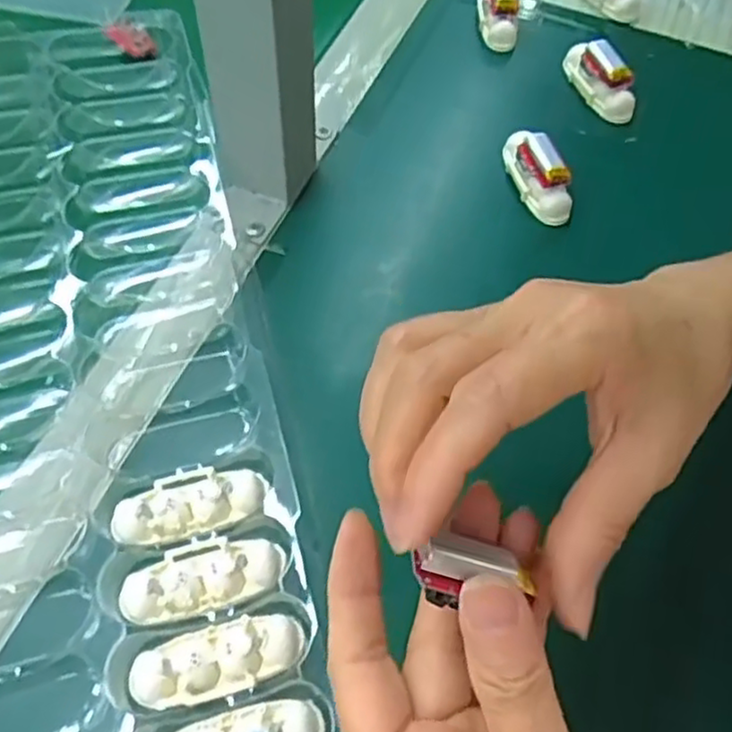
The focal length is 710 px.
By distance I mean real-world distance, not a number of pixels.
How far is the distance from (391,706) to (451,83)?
37.6 cm

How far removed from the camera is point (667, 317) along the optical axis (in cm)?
21.2

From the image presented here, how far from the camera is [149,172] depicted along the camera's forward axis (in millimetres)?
395

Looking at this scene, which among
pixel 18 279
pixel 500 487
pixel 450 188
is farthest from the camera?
pixel 450 188

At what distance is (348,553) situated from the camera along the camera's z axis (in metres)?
0.22

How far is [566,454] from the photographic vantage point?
208mm

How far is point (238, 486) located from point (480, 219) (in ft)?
0.67

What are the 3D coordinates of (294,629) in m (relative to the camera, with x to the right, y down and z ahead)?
(-0.027, 0.101, 0.273)

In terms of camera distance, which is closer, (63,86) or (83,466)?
(83,466)

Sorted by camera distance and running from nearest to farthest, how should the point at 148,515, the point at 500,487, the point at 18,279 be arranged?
the point at 500,487, the point at 148,515, the point at 18,279

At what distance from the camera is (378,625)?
0.21 meters

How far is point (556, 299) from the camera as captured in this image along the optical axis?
0.20 metres

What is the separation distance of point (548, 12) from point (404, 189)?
197mm

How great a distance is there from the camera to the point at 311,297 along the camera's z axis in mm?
361

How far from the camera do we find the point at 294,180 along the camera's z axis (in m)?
0.39

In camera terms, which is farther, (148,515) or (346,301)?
(346,301)

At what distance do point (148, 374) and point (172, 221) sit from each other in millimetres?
94

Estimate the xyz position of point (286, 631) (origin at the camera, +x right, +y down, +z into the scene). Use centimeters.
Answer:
(-3.0, 10.1, 27.2)

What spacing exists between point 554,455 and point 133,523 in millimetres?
172

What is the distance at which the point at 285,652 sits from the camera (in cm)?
26.8

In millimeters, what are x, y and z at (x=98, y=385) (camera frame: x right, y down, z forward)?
(-128, 9, 338)

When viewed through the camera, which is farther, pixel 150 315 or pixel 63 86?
pixel 63 86

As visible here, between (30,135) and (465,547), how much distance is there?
1.141ft
